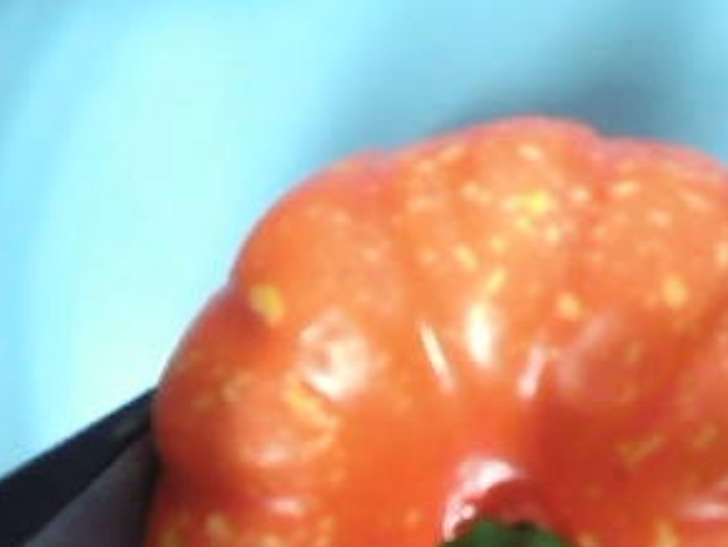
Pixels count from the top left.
I want the one farther from the camera, pixel 292,224 or pixel 104,186.
[A] pixel 292,224
[B] pixel 104,186
B
I'd like to know which is nearer the camera: pixel 669,106 or pixel 721,327.
[A] pixel 721,327
[B] pixel 669,106
A
Judging from the image, how far is the pumpkin at 518,427 from pixel 104,186?
[A] 4.7 centimeters
[B] 9.3 centimeters
[C] 37.0 centimeters
[D] 18.5 centimeters
B
How far does the camera sit from the pumpkin at 518,427?
[A] 4.4 centimeters
[B] 6.8 centimeters
[C] 10.4 centimeters
C
Does the gap between the lens and pixel 395,437 exceed 4.8 centimeters?
[A] Yes
[B] No
A
does pixel 706,530 sit further than 5 centimeters away from the lens
[A] No
[B] Yes
B
How far is pixel 573,212 from me, looking through this camera?
[A] 21.8 centimeters
[B] 11.0 centimeters
B
